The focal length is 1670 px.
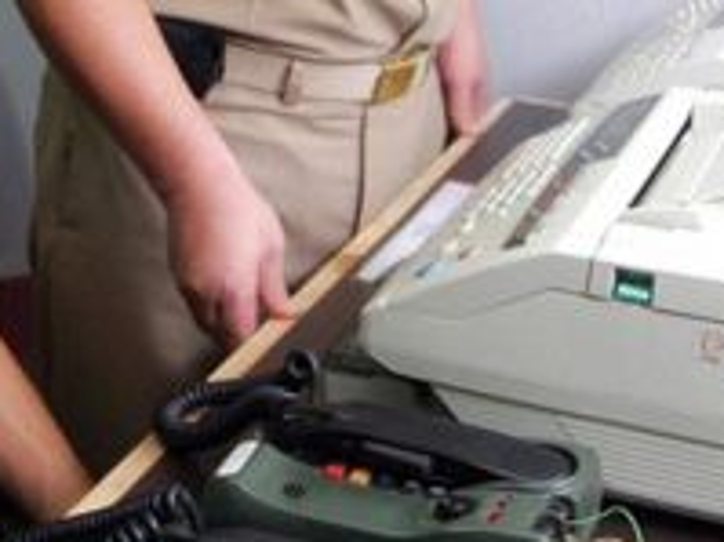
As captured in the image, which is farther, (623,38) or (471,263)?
(623,38)

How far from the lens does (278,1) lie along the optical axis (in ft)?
5.33

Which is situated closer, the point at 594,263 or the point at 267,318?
the point at 594,263

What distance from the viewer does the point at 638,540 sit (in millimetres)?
1151

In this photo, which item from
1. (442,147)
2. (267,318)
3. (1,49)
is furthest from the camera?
(1,49)

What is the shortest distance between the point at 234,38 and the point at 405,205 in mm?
242

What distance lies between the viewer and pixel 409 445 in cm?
104

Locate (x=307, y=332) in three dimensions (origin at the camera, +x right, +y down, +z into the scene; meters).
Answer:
(-0.05, 0.05, 1.41)

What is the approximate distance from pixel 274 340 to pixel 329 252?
1.24 ft

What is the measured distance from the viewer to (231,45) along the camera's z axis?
1.64m

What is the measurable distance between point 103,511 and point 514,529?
0.89 feet

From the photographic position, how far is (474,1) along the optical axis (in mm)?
2017

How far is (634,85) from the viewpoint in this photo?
1525mm

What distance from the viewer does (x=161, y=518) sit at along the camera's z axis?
102 cm

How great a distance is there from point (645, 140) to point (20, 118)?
4.13 ft

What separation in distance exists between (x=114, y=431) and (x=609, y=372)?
73 centimetres

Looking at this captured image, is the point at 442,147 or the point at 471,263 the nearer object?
the point at 471,263

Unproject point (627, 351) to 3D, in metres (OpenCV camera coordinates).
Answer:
(0.17, 0.05, 1.11)

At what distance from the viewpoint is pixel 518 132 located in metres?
1.95

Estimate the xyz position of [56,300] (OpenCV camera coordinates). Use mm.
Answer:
(-318, 30, 1722)

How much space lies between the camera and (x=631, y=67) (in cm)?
163

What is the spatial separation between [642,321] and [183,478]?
0.34 metres

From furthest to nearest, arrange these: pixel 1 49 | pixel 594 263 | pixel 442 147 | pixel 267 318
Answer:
pixel 1 49 → pixel 442 147 → pixel 267 318 → pixel 594 263
